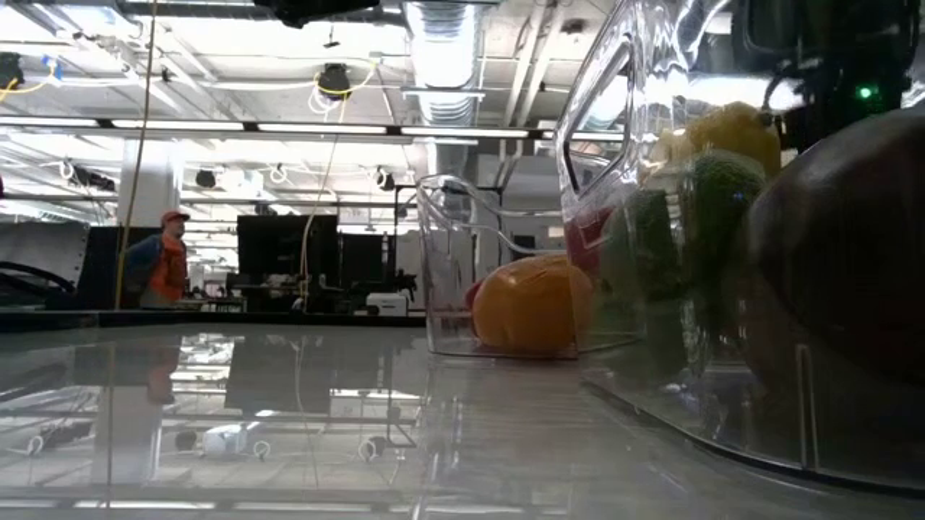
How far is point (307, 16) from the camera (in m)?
0.434
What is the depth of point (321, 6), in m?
0.431
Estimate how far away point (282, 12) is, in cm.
44.4
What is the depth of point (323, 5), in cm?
43.1
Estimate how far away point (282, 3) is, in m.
0.432
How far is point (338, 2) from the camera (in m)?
0.430
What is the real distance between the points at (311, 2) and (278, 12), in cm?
3.8
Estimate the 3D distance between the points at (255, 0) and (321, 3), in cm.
5.7
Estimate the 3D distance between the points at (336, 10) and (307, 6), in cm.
2.6
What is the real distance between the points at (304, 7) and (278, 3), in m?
0.031
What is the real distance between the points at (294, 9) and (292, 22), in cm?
1.4
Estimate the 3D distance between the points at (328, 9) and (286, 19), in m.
0.046
